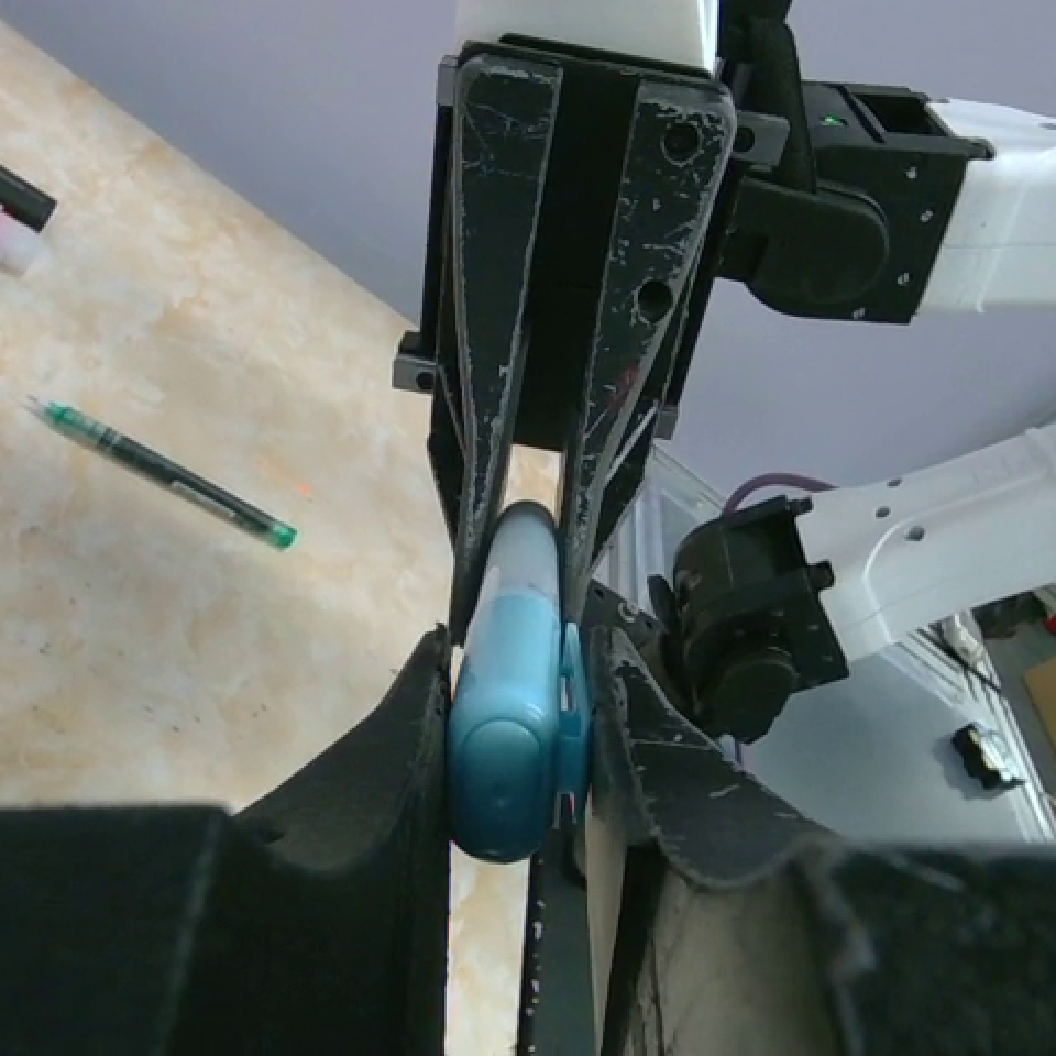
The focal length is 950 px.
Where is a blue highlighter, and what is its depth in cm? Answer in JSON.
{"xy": [509, 691], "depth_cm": 11.6}
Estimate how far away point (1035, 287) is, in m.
0.314
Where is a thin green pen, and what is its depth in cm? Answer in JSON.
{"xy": [75, 427], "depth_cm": 39.7}
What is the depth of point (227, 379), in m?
0.484
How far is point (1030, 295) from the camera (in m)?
0.315
